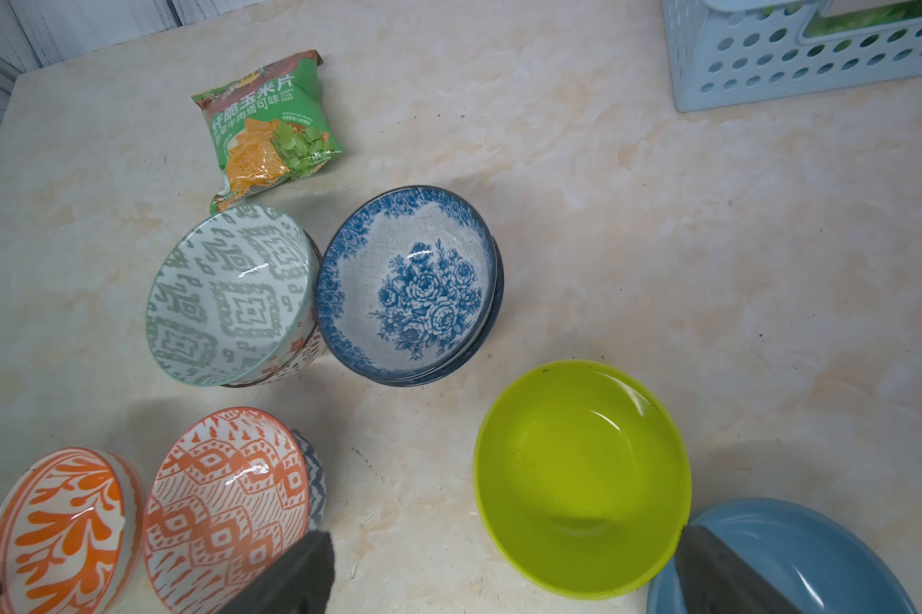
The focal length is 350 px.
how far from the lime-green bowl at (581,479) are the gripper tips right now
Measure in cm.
The fingertips are 14.1 cm from the lime-green bowl at (581,479).
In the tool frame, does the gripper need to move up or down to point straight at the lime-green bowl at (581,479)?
In the gripper's own frame, pointing straight at the lime-green bowl at (581,479) requires the gripper to move down.
